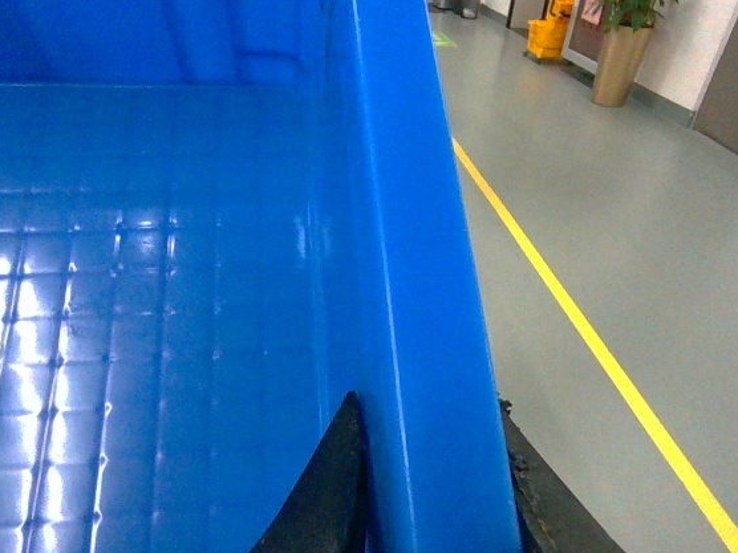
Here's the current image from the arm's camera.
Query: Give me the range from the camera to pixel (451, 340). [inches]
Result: It's roughly 3 in from the lens.
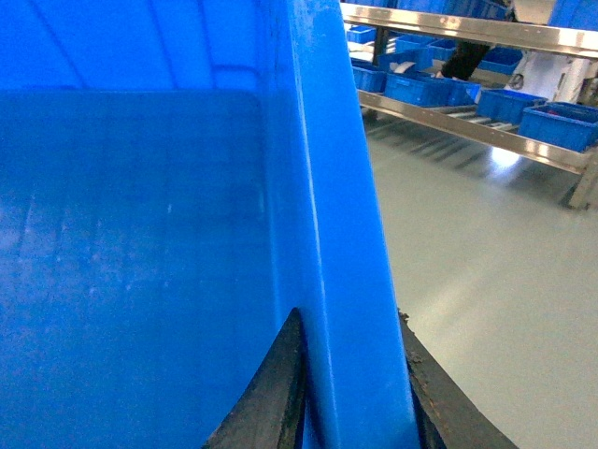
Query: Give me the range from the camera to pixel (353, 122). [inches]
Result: It's roughly 3 in from the lens.
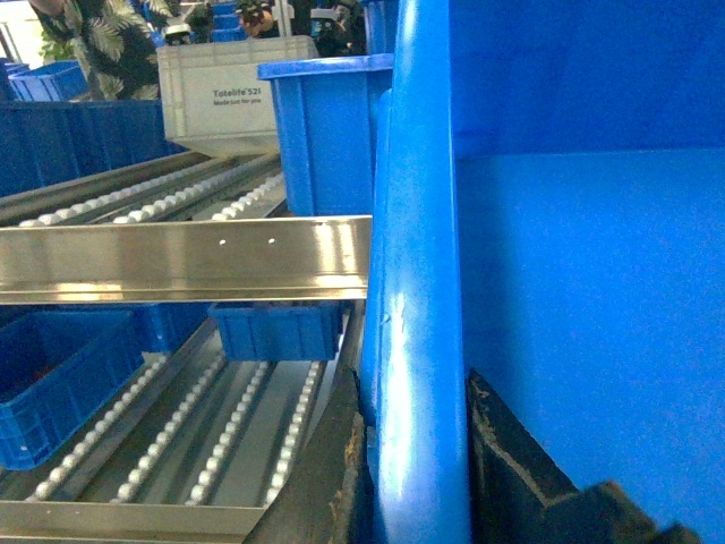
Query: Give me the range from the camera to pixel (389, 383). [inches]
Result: It's roughly 3 in from the lens.
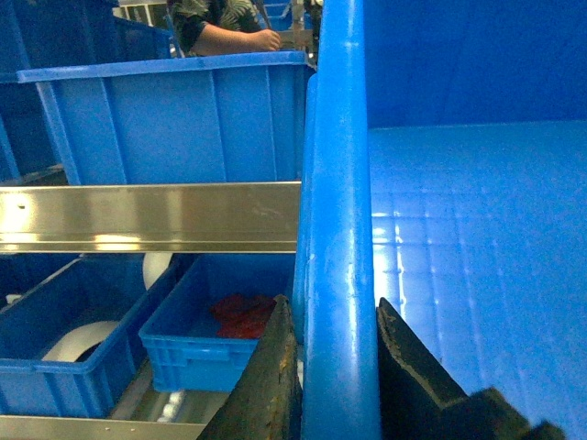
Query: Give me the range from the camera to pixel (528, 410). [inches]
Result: It's roughly 8 in from the lens.
